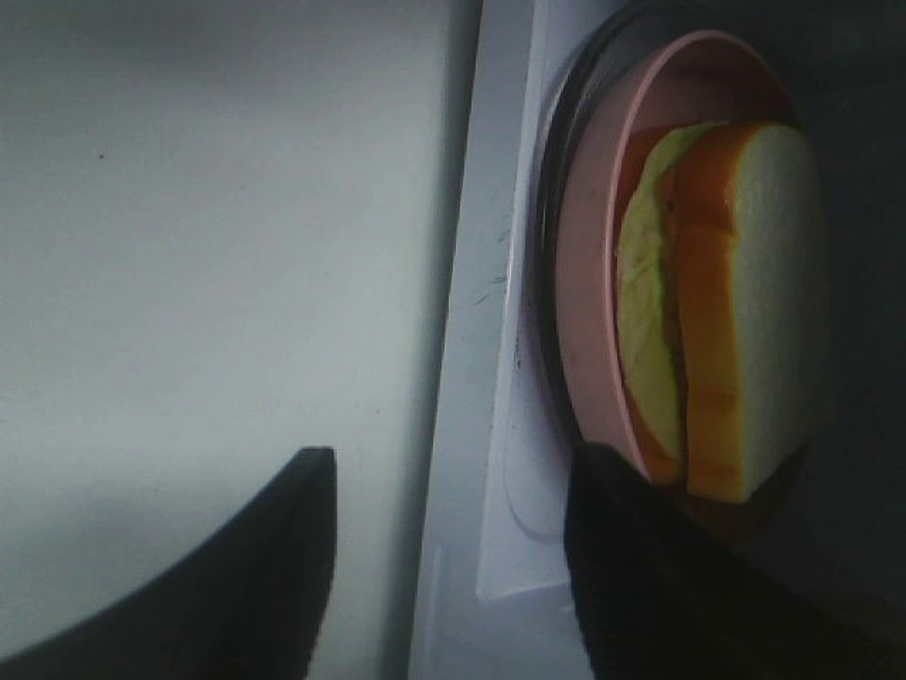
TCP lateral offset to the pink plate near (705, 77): Right 4.4 inches.
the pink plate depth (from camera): 11.9 inches.
